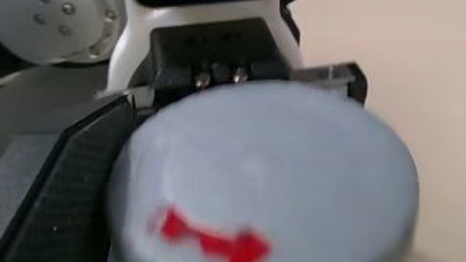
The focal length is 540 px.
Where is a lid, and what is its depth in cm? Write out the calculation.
Pixel: (265, 199)
Endpoints: (110, 206), (417, 206)
Apparent span = 417 − 110 = 307 px
Physical span ≈ 4.5 cm
Distance from the camera = focal length × physical span / apparent span = 540 × 4.5 / 307 = 7.9 cm
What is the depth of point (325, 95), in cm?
9.5
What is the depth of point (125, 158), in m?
0.086
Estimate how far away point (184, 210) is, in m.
0.076
